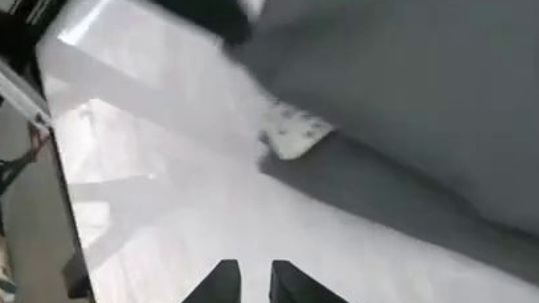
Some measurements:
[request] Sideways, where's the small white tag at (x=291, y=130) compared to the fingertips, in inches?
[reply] right by 1.3 in
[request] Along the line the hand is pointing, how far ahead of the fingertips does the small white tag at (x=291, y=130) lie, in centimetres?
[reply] 15.4 cm
